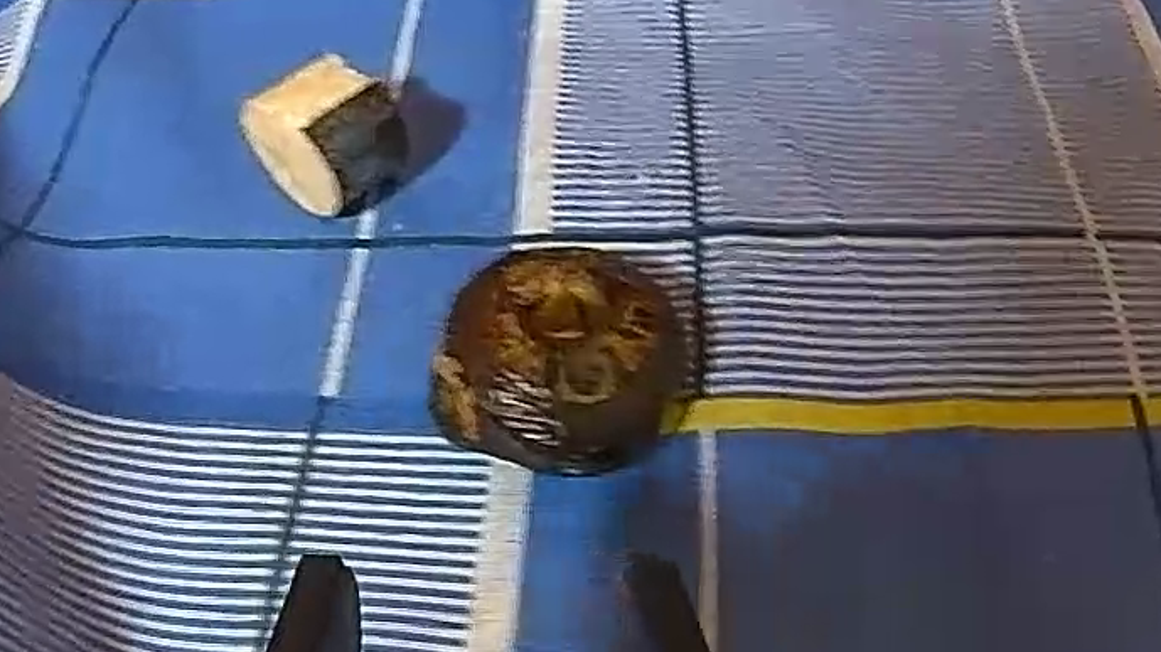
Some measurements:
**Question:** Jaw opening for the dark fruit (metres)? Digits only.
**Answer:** 0.047

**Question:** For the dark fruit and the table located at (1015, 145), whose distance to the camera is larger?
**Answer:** table

